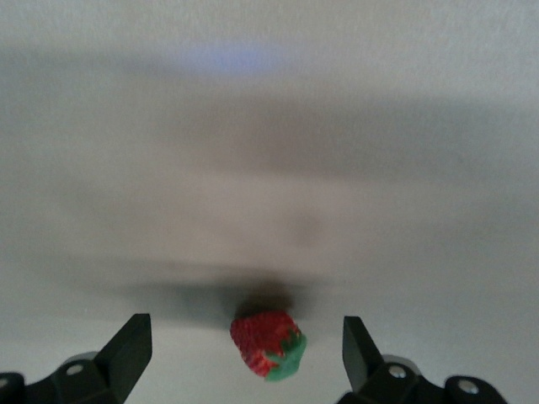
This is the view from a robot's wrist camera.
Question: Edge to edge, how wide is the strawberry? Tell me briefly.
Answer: Close to 1.2 inches.

